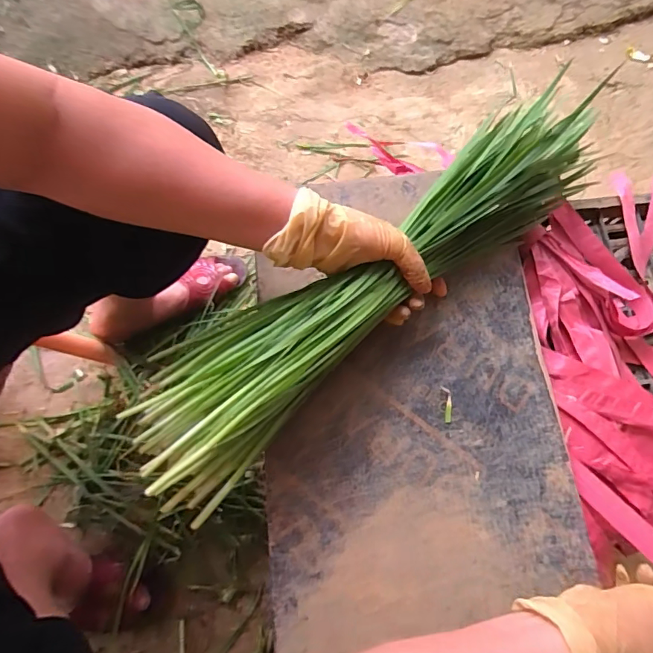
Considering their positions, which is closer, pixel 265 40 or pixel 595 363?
pixel 595 363

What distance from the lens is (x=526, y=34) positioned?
0.835 m

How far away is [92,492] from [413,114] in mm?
806

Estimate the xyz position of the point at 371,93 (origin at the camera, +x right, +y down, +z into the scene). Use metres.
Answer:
(0.087, -0.451, 0.842)

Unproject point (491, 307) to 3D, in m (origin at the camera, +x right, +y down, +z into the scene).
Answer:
(0.156, -0.019, 0.419)

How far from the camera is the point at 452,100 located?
2.717ft

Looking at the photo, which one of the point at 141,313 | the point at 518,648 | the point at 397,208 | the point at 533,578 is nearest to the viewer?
the point at 518,648

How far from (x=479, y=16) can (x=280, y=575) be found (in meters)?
0.979

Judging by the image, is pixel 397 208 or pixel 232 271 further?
pixel 232 271

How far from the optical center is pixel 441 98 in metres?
0.831

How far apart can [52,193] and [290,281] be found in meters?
0.202

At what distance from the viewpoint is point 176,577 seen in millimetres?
651

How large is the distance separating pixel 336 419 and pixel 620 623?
0.244 m

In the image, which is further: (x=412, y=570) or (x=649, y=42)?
(x=649, y=42)

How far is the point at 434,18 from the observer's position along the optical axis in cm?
83.5

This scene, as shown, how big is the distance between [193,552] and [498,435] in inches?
18.07

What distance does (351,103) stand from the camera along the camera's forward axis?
837 mm

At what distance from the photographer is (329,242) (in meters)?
0.354

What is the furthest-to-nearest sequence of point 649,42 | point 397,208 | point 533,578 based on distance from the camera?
point 649,42
point 397,208
point 533,578

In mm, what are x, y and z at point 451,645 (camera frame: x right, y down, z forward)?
(82, 203, 307)

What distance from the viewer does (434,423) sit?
1.341ft

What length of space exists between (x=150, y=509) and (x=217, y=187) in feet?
1.688

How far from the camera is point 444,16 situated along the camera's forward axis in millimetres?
835
